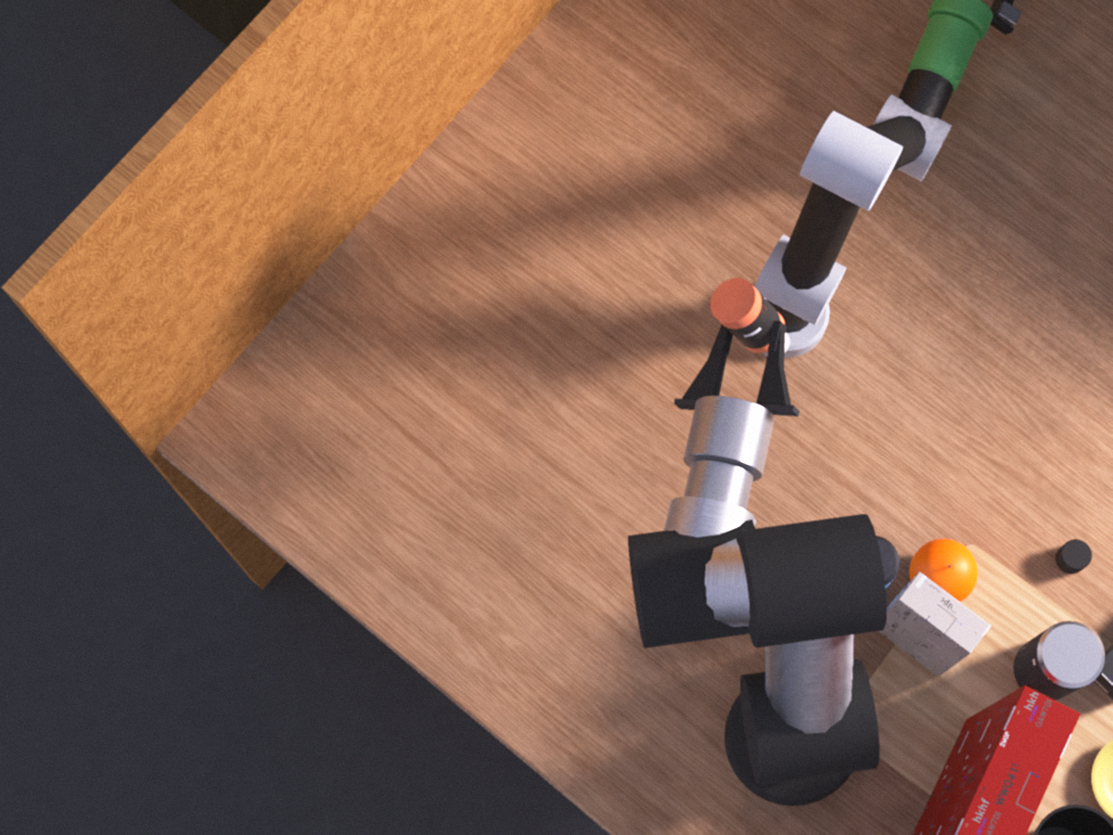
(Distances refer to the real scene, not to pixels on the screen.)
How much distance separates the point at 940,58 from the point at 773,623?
0.730 metres

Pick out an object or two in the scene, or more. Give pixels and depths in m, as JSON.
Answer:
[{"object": "can", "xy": [1060, 660], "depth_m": 2.038}, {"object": "bottle", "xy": [746, 314], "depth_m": 1.930}]

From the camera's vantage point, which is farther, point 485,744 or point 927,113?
point 485,744

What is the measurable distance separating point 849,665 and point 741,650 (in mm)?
282

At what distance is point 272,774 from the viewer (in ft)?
9.779

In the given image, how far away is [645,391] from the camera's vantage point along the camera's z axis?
2.236 metres

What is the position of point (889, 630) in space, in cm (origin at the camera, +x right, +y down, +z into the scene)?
(34.0, 21.7, 213.0)

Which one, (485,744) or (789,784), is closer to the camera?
(789,784)

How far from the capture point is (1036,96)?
231.7 centimetres

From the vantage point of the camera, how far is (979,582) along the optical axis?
218.1 centimetres

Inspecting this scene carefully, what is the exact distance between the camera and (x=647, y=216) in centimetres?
228.5

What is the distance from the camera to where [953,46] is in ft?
7.284

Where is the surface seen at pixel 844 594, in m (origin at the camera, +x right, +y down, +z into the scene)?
(0.247, 0.152, 1.794)

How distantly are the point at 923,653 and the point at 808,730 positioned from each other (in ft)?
0.780

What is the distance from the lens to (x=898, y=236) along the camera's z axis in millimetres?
2278

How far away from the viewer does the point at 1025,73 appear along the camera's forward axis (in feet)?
7.624

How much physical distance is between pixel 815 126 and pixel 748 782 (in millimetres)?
725

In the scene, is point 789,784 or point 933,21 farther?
point 933,21
